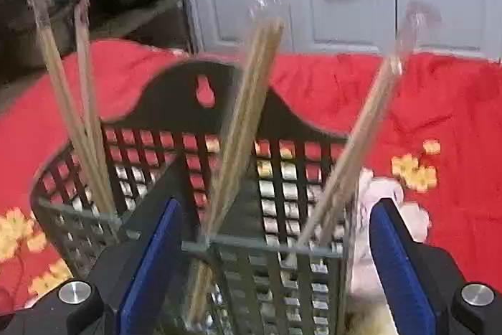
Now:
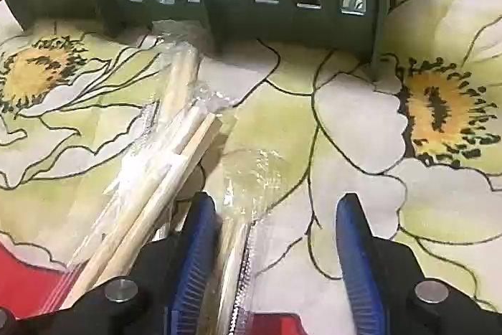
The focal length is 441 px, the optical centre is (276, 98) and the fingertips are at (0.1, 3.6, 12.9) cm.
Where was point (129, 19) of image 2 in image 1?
[180, 334]
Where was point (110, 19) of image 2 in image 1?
[168, 333]
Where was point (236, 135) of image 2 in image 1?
out of view
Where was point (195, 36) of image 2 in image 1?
out of view
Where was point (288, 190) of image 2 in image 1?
out of view
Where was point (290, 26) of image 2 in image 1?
out of view
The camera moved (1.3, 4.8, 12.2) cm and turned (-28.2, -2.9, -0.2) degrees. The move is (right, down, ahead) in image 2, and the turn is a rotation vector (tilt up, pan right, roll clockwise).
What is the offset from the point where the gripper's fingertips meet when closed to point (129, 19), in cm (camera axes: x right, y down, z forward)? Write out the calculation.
Match in image 1: (180, 334)
Lens distortion: too large to triangulate
Depth ≈ 17.0 cm
Right of the camera ≈ -6.0 cm
Down from the camera ≈ -3.2 cm
From the fingertips = (right, down, depth) − fingertips = (-6.0, -3.2, 17.0) − (0.1, 3.6, 12.9) = (-6.1, -6.8, 4.1) cm
If I closed now, would that point be between the fingertips? no
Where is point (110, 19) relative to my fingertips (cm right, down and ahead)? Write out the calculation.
Match in image 1: (168, 333)
Lens distortion: too large to triangulate
Depth ≈ 16.9 cm
Right of the camera ≈ -6.8 cm
Down from the camera ≈ -3.2 cm
From the fingertips = (right, down, depth) − fingertips = (-6.8, -3.2, 16.9) − (0.1, 3.6, 12.9) = (-6.9, -6.8, 4.0) cm
If I closed now, would that point be between the fingertips? no
